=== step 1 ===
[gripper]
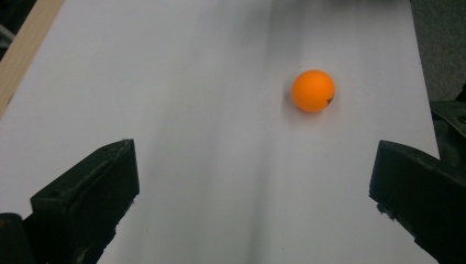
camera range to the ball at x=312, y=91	21.6 cm
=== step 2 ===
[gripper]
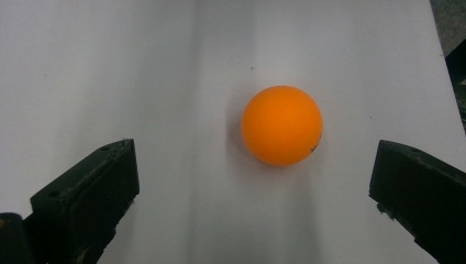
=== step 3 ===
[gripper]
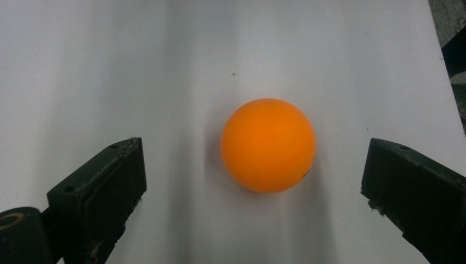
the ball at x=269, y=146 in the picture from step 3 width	3.8 cm
